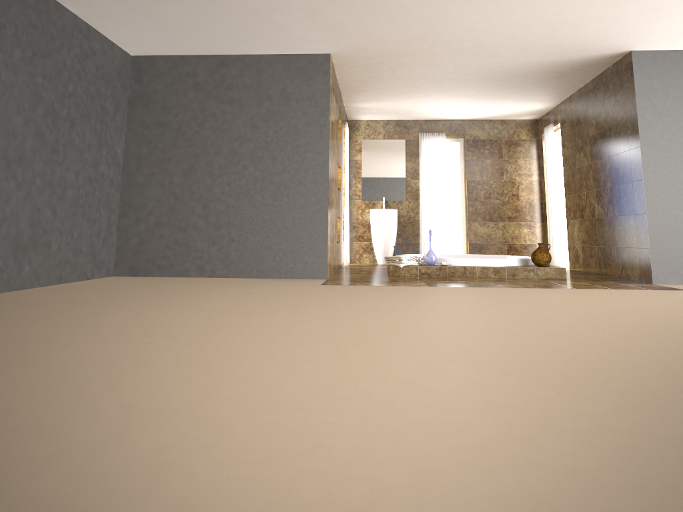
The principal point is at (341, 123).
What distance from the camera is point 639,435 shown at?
135cm

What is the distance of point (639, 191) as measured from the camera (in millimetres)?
6179

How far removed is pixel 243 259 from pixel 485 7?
3585mm

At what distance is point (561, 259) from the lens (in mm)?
8764

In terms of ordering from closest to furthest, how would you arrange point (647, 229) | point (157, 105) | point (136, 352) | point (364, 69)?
point (136, 352) < point (647, 229) < point (157, 105) < point (364, 69)

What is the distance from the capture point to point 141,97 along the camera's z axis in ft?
21.7

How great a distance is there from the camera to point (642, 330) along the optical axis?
290 cm

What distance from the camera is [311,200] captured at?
20.6 ft

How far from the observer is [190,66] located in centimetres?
667

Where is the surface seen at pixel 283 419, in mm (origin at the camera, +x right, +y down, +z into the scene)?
(-145, 738, 1436)

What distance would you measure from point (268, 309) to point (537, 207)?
732 centimetres

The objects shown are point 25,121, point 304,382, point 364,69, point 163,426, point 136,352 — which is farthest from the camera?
point 364,69

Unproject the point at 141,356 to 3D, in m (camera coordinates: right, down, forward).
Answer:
(-0.75, 0.88, 2.17)

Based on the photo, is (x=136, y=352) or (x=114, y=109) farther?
(x=114, y=109)

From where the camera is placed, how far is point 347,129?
9.33 m

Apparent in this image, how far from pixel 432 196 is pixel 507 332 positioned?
7182 mm

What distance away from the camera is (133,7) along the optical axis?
531cm

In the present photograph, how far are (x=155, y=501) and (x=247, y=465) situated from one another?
8.3 inches

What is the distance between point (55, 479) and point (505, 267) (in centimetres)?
612

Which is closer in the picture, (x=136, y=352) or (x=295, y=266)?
(x=136, y=352)

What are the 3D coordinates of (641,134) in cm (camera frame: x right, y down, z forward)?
(322, 12, 619)

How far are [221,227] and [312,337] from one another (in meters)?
3.85

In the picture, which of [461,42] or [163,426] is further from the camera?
[461,42]
